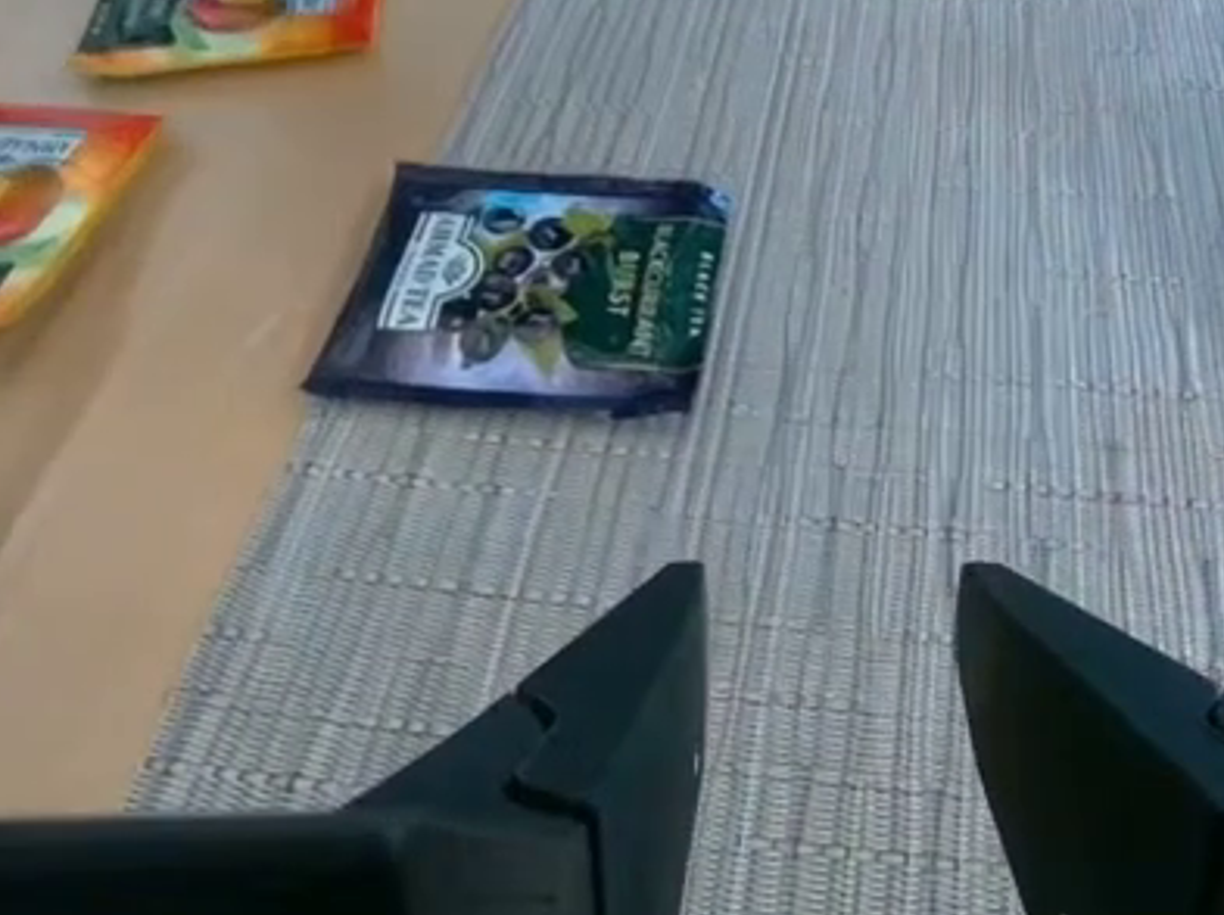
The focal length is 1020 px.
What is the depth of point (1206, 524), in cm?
17.9
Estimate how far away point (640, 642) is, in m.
0.084
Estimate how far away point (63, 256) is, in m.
0.219
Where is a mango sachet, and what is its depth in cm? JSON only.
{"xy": [213, 4], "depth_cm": 27.2}
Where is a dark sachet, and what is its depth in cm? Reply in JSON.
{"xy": [531, 303], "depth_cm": 20.9}
